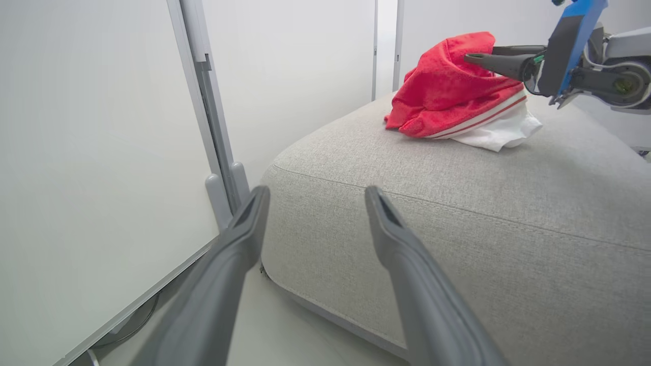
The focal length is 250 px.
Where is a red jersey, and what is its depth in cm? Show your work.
Pixel: (448, 86)
Endpoints: (422, 54), (480, 147)
Size in pixels = √((480 - 422)² + (147 - 54)²) = 110 px
Actual size ≈ 14.8 cm
Depth = focal length × actual size / size in pixels = 250 × 14.8 / 110 = 33.6 cm
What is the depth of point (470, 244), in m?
0.248
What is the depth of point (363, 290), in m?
0.335
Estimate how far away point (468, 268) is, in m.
0.250
